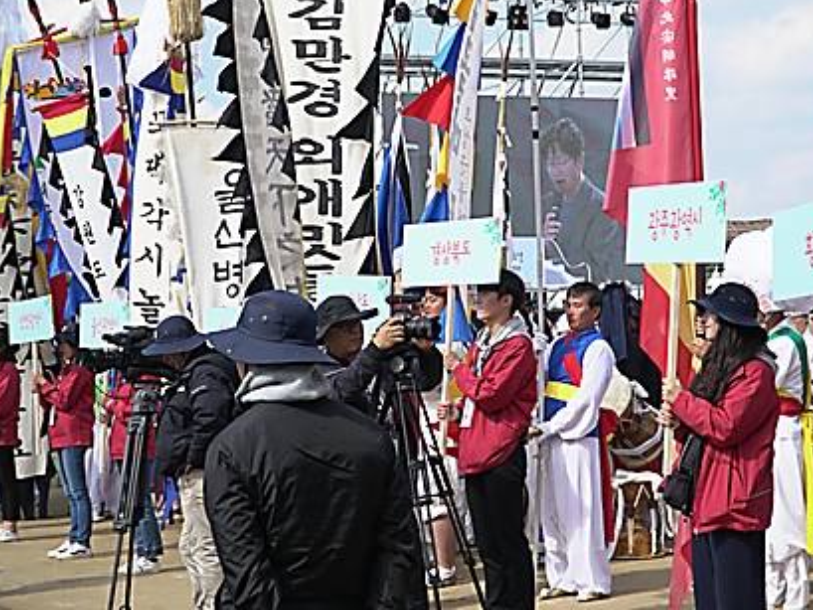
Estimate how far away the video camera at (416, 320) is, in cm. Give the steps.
Opposite edges: (403, 293), (432, 341)
Physical size ≈ 25.1 cm
Apparent size = √((432 − 403)² + (341 − 293)²) = 56 px
Focal length ≈ 1370 px
Distance from the camera = focal length × physical size / apparent size = 1370 × 25.1 / 56 = 614.1 cm
